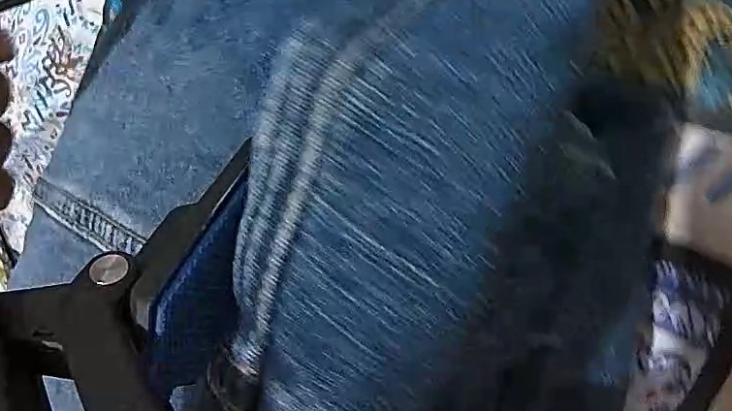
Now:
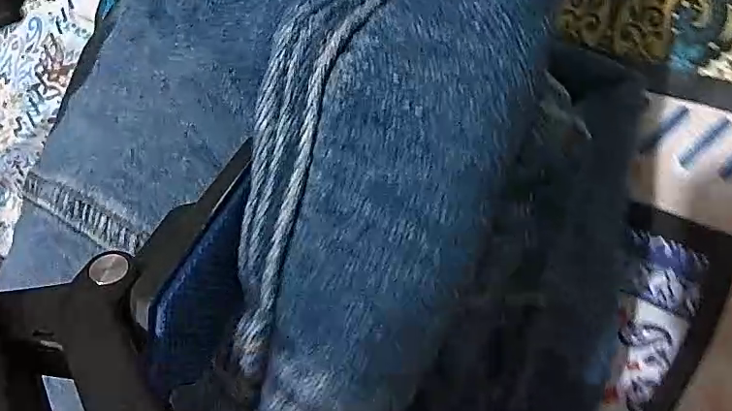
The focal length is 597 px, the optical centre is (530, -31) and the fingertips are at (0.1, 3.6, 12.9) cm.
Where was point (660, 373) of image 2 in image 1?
[678, 402]
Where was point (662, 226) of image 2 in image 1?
[686, 260]
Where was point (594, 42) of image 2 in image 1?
[621, 70]
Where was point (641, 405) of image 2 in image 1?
out of view
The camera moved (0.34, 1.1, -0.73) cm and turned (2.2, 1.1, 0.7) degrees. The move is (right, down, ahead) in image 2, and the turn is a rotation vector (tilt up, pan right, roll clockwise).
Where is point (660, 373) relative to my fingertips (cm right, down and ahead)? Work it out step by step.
Match in image 1: (678, 402)
Lens distortion: too large to triangulate
Estimated depth ≈ 11.5 cm
Right of the camera ≈ 3.1 cm
Down from the camera ≈ 9.6 cm
Offset = (right, down, depth) - fingertips = (3.1, 9.6, 11.5) - (0.1, 3.6, 12.9) = (3.0, 6.0, -1.4) cm
Between the fingers? no
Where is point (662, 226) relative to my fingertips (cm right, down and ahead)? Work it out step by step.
Match in image 1: (686, 260)
Lens distortion: too large to triangulate
Estimated depth ≈ 12.9 cm
Right of the camera ≈ 3.1 cm
Down from the camera ≈ 6.1 cm
Offset = (right, down, depth) - fingertips = (3.1, 6.1, 12.9) - (0.1, 3.6, 12.9) = (3.0, 2.5, 0.0) cm
Between the fingers? no
